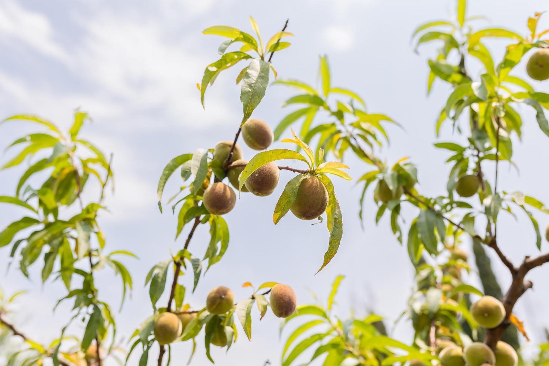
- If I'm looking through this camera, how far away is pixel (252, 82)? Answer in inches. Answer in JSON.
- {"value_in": 25.2}
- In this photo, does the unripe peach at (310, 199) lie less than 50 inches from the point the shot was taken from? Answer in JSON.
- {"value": true}
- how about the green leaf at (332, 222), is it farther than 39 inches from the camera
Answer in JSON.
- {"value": false}
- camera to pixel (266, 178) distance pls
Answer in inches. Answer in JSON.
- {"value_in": 26.8}
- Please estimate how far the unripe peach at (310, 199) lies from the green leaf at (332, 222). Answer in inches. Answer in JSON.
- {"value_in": 1.4}
